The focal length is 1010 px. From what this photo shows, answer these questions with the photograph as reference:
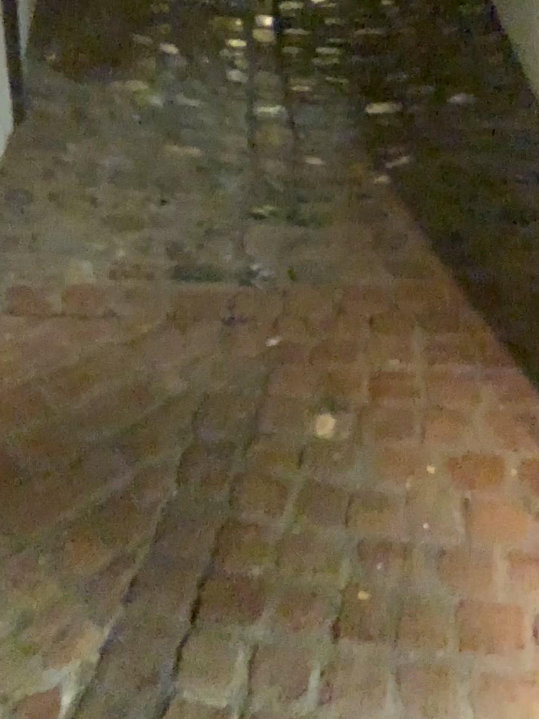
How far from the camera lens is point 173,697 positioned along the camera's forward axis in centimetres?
138

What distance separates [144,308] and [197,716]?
90 cm

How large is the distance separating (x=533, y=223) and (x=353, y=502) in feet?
3.27

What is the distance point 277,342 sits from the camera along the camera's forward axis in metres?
2.00

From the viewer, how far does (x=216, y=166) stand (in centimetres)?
252

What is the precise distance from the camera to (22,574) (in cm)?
151

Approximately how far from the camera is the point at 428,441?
1.79 m

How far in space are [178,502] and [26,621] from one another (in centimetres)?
31

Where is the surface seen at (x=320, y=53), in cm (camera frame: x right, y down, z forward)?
(16, -96, 312)

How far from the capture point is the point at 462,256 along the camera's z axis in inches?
88.9

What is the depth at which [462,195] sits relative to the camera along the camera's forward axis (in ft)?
8.08

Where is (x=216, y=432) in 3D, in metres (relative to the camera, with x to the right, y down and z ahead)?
(-0.09, 0.13, 1.79)

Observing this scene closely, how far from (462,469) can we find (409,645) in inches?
14.7

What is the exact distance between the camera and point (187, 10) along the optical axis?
132 inches

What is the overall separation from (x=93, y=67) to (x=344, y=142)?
0.82 m

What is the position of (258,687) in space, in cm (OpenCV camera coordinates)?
(-1, 43, 139)

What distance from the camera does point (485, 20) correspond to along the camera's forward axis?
3.38 meters
